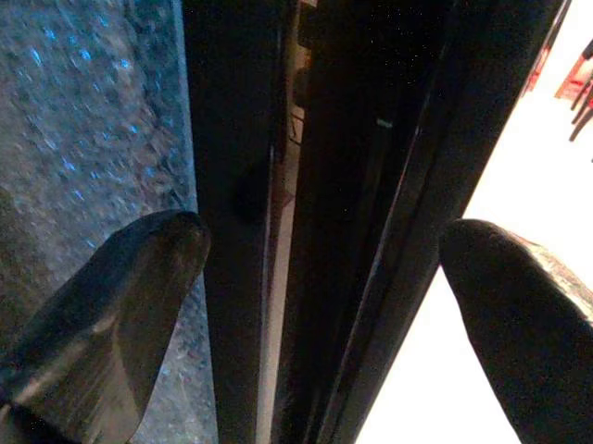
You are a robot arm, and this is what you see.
Prompt: Pixel (228, 410) or pixel (502, 394), which one's closer?
Response: Pretty sure it's pixel (502, 394).

Prompt: Pixel (533, 404) or pixel (244, 186), which one's closer?
Response: Pretty sure it's pixel (533, 404).

Prompt: Pixel (500, 103) or pixel (65, 156), which one's closer?
Response: Pretty sure it's pixel (500, 103).

Prompt: Distance of pixel (216, 153) from camera < 4 cm?
Response: No

Prompt: What is the direct line distance between pixel (502, 394) and pixel (216, 153), in centimetres?
Response: It's about 8.2 cm.

Prompt: what is distance between pixel (228, 410) and pixel (533, 404)
Report lengths in centimetres.
Response: The distance is about 14.4 cm.

